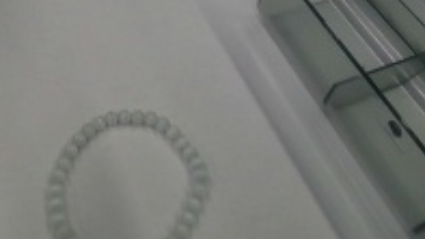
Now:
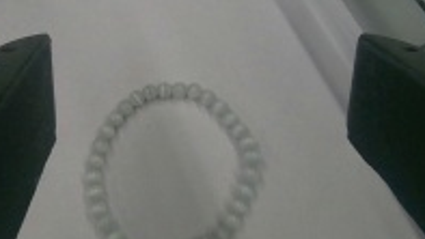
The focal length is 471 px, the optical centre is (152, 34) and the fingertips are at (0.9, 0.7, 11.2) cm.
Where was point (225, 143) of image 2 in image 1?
[177, 163]
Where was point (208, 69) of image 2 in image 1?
[164, 100]
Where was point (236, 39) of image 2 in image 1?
[189, 77]
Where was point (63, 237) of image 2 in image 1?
out of view
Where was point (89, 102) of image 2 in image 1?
[56, 124]
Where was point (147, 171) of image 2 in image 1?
[106, 185]
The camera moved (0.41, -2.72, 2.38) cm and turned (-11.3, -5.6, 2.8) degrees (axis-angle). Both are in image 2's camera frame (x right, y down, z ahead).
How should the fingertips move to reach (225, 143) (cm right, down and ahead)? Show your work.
Match in image 1: (177, 163)
Lens distortion: small
Without the rotation = (177, 163) rotated by (11.3, 5.6, -2.8) degrees = (226, 65)
Parallax in y = 65 − 143 = -78 px
Pixels from centre = 65 − 34 = 31 px
Depth = (focal length × move down − pixels from centre × move ahead) ÷ parallax = (471 × (-2.72) − 31 × 2.38) ÷ (-78) = (-1281.12 − 73.78) ÷ (-78) = -1354.9 ÷ (-78) = 17.4 cm
Right of the camera = (x − centre x) × depth ÷ focal length = (225 − 152) × 17.4 ÷ 471 = 2.7 cm
Down from the camera = (y − centre y) × depth ÷ focal length = (143 − 34) × 17.4 ÷ 471 = 4.0 cm
From the fingertips = (right, down, depth) − fingertips = (2.7, 4.0, 17.4) − (0.9, 0.7, 11.2) = (1.8, 3.3, 6.2) cm
Between the fingers? no
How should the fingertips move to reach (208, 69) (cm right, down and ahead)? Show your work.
Match in image 1: (164, 100)
Lens distortion: small
Without the rotation = (164, 100) rotated by (11.3, 5.6, -2.8) degrees = (211, 5)
Parallax in y = 5 − 69 = -64 px
Pixels from centre = 5 − 34 = -29 px
Depth = (focal length × move down − pixels from centre × move ahead) ÷ parallax = (471 × (-2.72) − (-29) × 2.38) ÷ (-64) = (-1281.12 − (-69.02)) ÷ (-64) = -1212.1 ÷ (-64) = 18.9 cm
Right of the camera = (x − centre x) × depth ÷ focal length = (208 − 152) × 18.9 ÷ 471 = 2.2 cm
Down from the camera = (y − centre y) × depth ÷ focal length = (69 − 34) × 18.9 ÷ 471 = 1.4 cm
From the fingertips = (right, down, depth) − fingertips = (2.2, 1.4, 18.9) − (0.9, 0.7, 11.2) = (1.3, 0.7, 7.7) cm
Between the fingers? no
